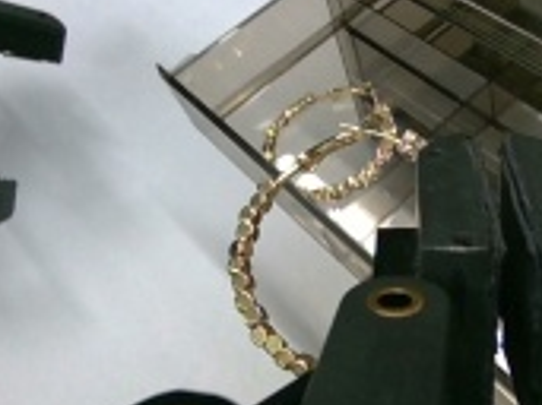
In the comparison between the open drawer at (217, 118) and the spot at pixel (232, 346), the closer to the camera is the open drawer at (217, 118).
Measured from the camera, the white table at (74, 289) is thirty-one centimetres away.
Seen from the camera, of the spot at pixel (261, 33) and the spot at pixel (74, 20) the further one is the spot at pixel (74, 20).
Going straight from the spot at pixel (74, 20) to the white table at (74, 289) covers eighteen centimetres.
